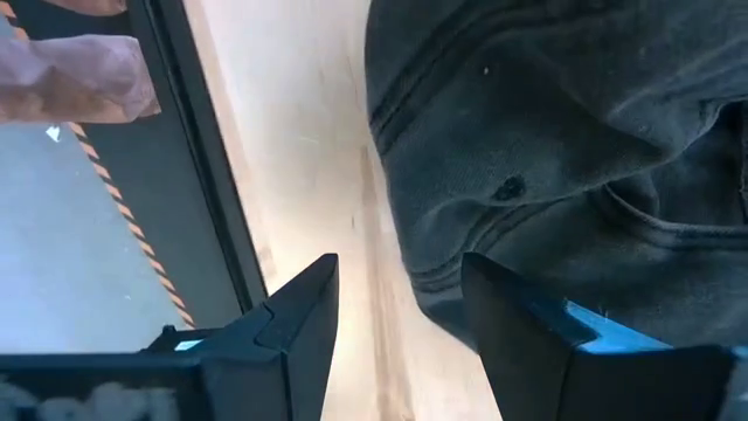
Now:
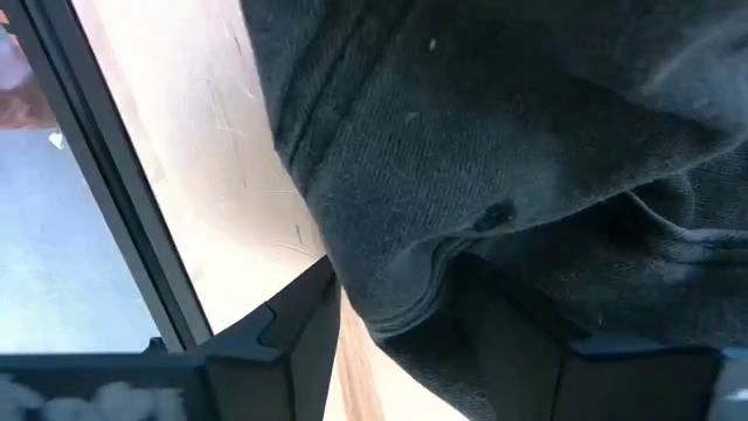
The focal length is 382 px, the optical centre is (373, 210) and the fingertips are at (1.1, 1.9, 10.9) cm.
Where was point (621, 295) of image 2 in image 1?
[617, 271]
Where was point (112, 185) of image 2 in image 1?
[203, 181]
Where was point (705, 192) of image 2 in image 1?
[666, 189]
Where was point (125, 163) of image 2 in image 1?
[218, 165]
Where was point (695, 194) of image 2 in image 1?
[658, 190]
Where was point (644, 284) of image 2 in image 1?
[634, 263]
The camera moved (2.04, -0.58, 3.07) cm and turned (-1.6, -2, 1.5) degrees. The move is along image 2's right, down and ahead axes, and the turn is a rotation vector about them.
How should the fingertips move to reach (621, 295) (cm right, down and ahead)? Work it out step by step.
Match in image 1: (617, 271)
Lens distortion: small
With the camera's turn undone = (617, 271) rotated by (1.6, 2, -1.5) degrees = (637, 255)
Shift in y = 255 - 295 = -40 px
Pixels from centre = 255 - 210 = 45 px
Depth = (focal length * move down - pixels from centre * move ahead) / shift = (382 * (-0.58) - 45 * 3.07) / (-40) = (-221.56 - 138.15) / (-40) = -359.71 / (-40) = 9.0 cm
Right of the camera = (x - centre x) * depth / focal length = (621 - 373) * 9.0 / 382 = 5.8 cm
Down from the camera = (y - centre y) * depth / focal length = (295 - 210) * 9.0 / 382 = 2.0 cm
Offset = (right, down, depth) - fingertips = (5.8, 2.0, 9.0) - (1.1, 1.9, 10.9) = (4.7, 0.1, -1.9) cm
Would closing now pinch that exact spot? maybe
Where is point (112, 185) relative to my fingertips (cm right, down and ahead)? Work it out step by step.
Match in image 1: (203, 181)
Lens distortion: small
With the camera's turn undone = (203, 181) rotated by (1.6, 2, -1.5) degrees = (218, 175)
Shift in x = 218 - 112 = 106 px
Pixels from centre = 218 - 373 = -155 px
Depth = (focal length * move right - pixels from centre * move ahead) / shift = (382 * 2.04 - (-155) * 3.07) / 106 = (779.28 - (-475.85)) / 106 = 1255.13 / 106 = 11.8 cm
Right of the camera = (x - centre x) * depth / focal length = (112 - 373) * 11.8 / 382 = -8.1 cm
Down from the camera = (y - centre y) * depth / focal length = (185 - 210) * 11.8 / 382 = -0.8 cm
Offset = (right, down, depth) - fingertips = (-8.1, -0.8, 11.8) - (1.1, 1.9, 10.9) = (-9.2, -2.7, 0.9) cm
Would closing now pinch that exact spot? no
